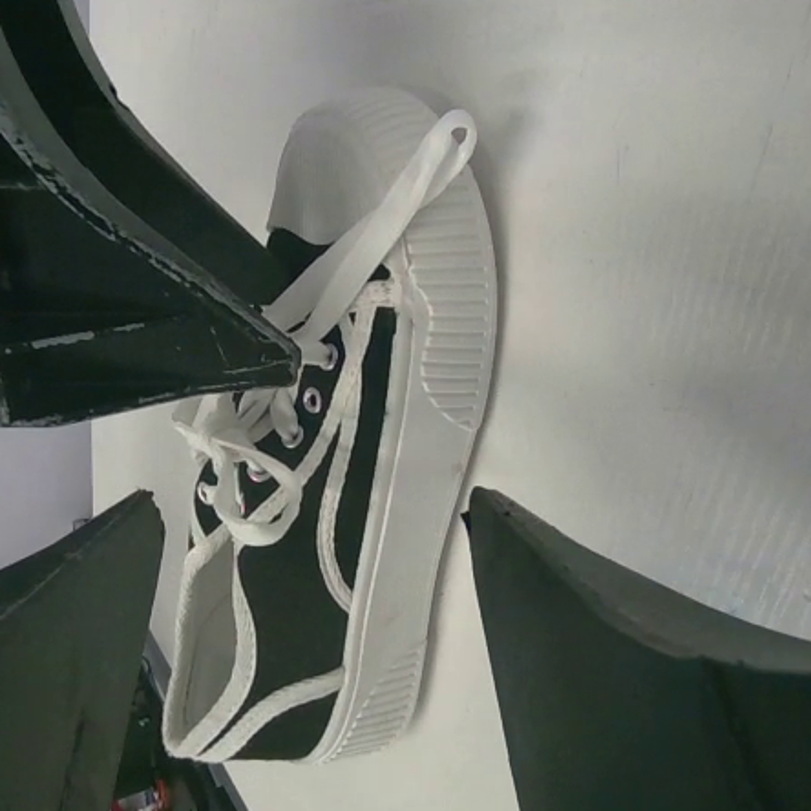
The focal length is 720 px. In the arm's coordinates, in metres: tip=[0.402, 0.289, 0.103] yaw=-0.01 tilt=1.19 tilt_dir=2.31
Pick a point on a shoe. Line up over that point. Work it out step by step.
Shoe: at (329, 481)
Going straight down, the gripper lands at: (593, 464)
Offset right in the image ~ -0.061 m
Offset up in the image ~ -0.010 m
Image right, in the arm's axes = (cos(yaw), sin(yaw)) = (cos(-0.01), sin(-0.01)) = (1.000, -0.010)
Image up, in the arm's axes = (-sin(yaw), cos(yaw)) = (0.010, 1.000)
Move = offset right * image right + offset up * image up = -0.061 * (1.000, -0.010) + (-0.010) * (0.010, 1.000) = (-0.061, -0.009) m
Goal = tip + move = (0.402, 0.289) + (-0.061, -0.009) = (0.341, 0.280) m
Length of the move = sqrt((-0.061)**2 + (-0.009)**2) = 0.062 m
Lined up to begin with (within 0.02 m)? 0.062 >= 0.02, so no
